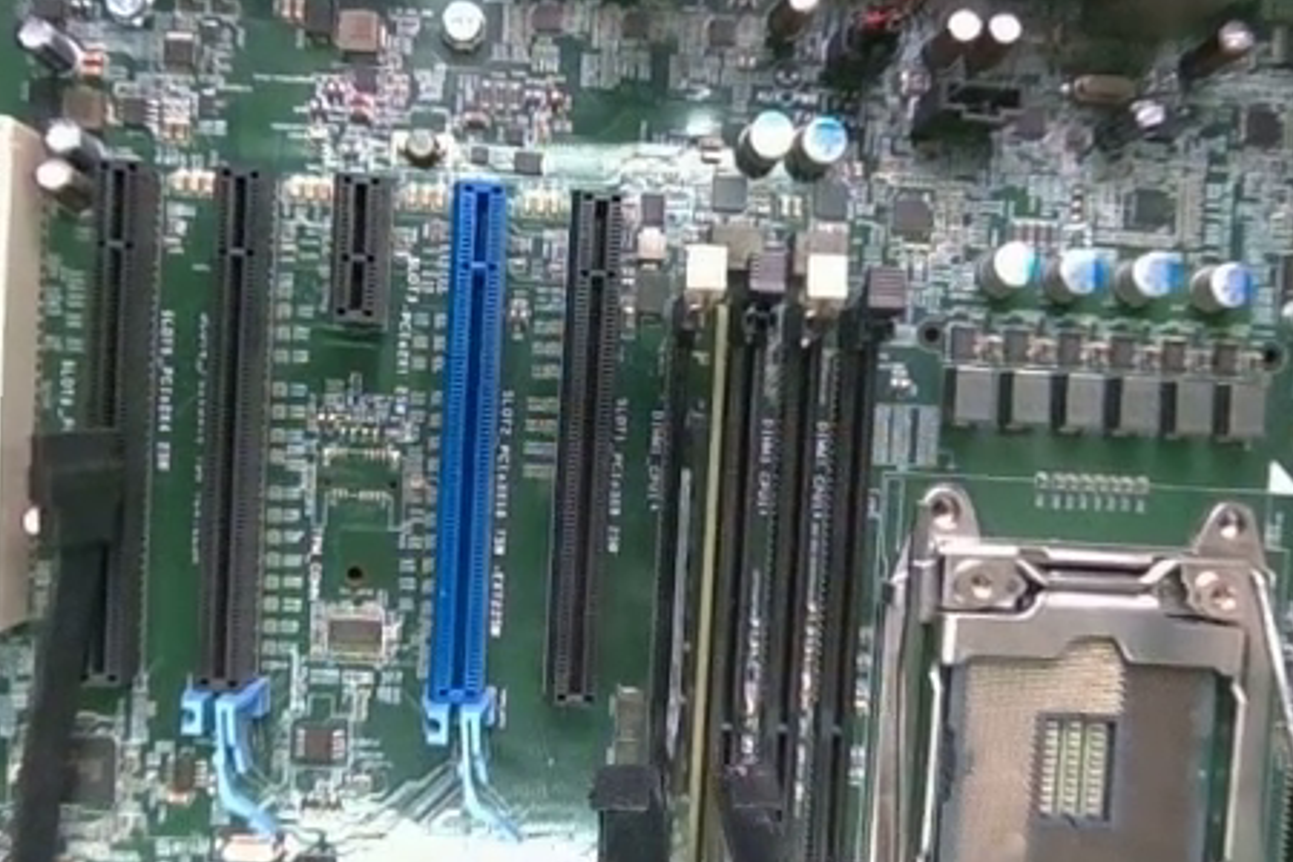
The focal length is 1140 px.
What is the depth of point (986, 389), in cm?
20.4
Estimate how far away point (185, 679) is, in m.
0.203
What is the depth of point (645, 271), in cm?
20.5
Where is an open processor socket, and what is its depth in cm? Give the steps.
Position in the image: (1081, 734)
Edge pixels: (883, 708), (1270, 737)
Size in the image = √((1270 − 883)² + (737 − 708)²) = 388 px
Physical size ≈ 7.6 cm
Depth = focal length × physical size / size in the image = 1140 × 7.6 / 388 = 22.3 cm
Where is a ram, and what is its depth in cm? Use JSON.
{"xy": [705, 561], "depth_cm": 20.5}
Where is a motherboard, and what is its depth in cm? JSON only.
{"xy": [337, 73], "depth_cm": 20.1}
